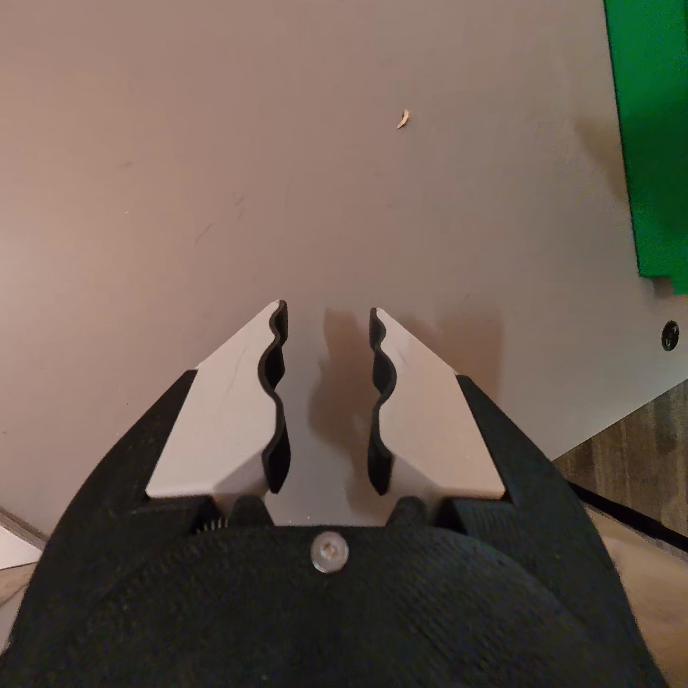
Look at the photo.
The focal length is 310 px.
Point [600, 97] vs point [297, 324]: is the first one nearer the camera? Return a boolean.
=> False
Checking: how far is point [153, 12] from my camera right now?
=> 155 millimeters
Work out how far point [526, 352] is from the camera's viewpoint.
=> 283 millimeters
what depth is point [312, 448] at
=> 213 millimeters
Point [344, 14] — depth?
=> 192 millimeters
What's the camera's distance to point [535, 521]?
=> 60 millimeters
Measure the straight-line distance from point [297, 324] to point [153, 12].
=> 178 millimeters
